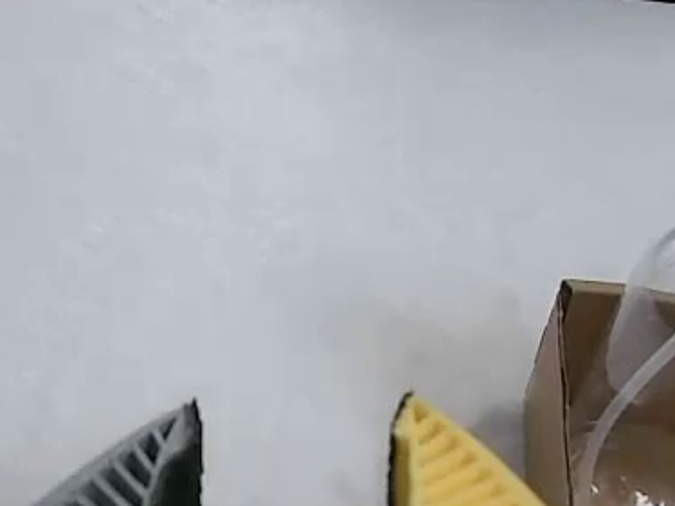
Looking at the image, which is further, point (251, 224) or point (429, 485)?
point (251, 224)

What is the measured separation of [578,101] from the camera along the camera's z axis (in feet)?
1.317

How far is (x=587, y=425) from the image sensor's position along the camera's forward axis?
0.216 meters

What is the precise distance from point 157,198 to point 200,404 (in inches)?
4.24

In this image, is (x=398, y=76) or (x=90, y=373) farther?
(x=398, y=76)

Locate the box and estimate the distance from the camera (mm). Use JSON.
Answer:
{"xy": [557, 395], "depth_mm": 219}

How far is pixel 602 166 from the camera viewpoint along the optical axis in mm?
368

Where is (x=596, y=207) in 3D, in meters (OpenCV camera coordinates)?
(0.106, -0.018, 0.348)

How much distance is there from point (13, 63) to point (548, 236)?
0.912 ft

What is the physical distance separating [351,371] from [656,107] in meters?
0.216

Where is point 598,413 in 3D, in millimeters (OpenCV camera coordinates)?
(65, 40, 210)

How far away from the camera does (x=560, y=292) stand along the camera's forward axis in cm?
22.6

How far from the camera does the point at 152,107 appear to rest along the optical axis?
1.273 ft

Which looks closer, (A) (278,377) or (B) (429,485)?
(B) (429,485)

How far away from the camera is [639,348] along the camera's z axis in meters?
0.189

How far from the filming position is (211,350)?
0.285 m

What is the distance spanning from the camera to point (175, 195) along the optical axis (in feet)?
1.127

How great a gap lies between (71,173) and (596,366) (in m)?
0.239
